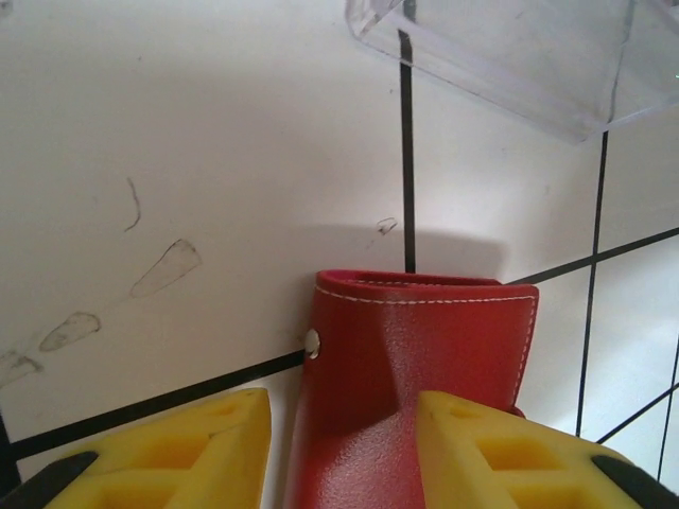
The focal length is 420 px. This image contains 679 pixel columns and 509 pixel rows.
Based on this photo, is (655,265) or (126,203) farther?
(655,265)

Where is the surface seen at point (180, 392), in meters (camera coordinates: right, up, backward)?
(-0.035, -0.030, -0.093)

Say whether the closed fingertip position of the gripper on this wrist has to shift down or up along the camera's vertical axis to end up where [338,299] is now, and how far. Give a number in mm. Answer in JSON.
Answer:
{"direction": "up", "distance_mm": 25}

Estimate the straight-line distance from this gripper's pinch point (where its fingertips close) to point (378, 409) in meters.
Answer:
0.010

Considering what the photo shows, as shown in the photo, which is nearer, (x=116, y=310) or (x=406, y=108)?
(x=116, y=310)

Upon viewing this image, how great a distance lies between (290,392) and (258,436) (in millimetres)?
26

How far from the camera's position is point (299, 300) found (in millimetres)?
105

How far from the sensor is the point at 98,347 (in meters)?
0.083

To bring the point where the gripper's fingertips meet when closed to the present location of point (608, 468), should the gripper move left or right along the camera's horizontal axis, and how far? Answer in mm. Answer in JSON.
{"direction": "right", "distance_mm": 37}

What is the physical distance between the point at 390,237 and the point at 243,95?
0.173 feet

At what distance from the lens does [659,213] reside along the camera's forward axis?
19.8 centimetres

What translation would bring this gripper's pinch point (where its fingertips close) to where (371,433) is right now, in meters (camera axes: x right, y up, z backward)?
(0.007, -0.008, -0.007)

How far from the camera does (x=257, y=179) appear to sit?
0.094 m

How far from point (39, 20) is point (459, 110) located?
99mm

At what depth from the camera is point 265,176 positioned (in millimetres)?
94

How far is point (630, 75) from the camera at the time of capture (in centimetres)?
16.2

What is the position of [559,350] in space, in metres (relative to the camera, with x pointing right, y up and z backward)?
(0.092, -0.039, -0.173)

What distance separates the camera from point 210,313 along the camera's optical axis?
0.094 metres

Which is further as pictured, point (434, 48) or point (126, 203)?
point (434, 48)

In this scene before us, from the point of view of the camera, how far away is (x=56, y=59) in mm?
71

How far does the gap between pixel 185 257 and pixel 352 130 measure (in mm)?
50

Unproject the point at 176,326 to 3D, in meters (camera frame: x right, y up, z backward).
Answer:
(-0.035, -0.015, -0.090)

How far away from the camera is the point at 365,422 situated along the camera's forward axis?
99mm

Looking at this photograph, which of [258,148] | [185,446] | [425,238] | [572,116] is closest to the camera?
[185,446]

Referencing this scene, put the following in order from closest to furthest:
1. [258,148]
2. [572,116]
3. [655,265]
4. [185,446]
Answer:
[185,446]
[258,148]
[572,116]
[655,265]
